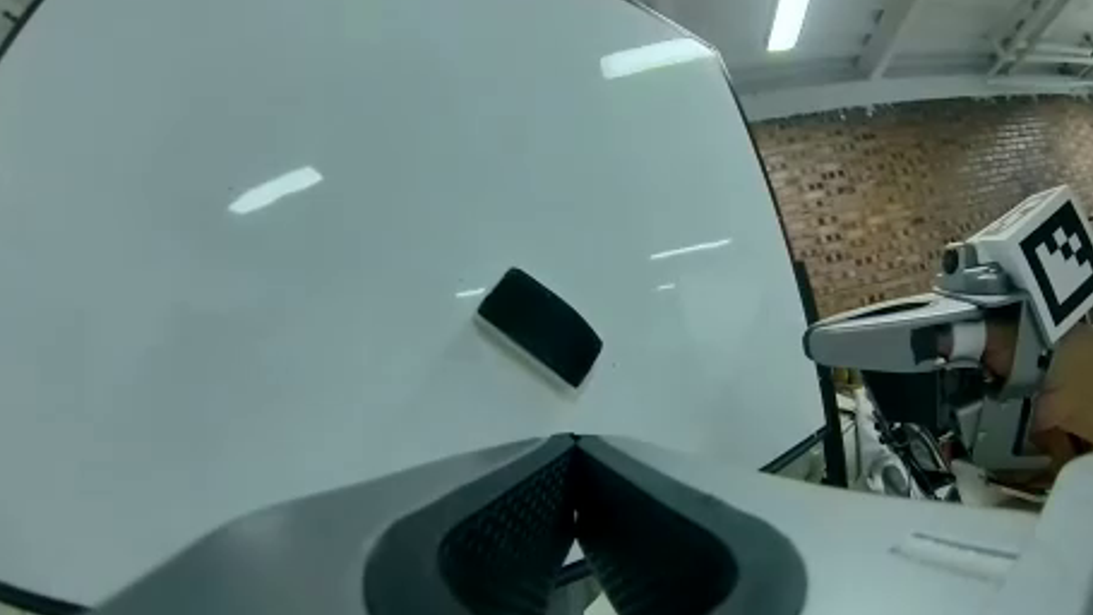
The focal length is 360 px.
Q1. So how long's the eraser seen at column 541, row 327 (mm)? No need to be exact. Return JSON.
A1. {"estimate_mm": 125}

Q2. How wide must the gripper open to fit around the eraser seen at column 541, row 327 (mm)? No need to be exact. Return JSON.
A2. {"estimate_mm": 67}

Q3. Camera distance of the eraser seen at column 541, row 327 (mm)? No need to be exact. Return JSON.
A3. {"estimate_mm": 328}

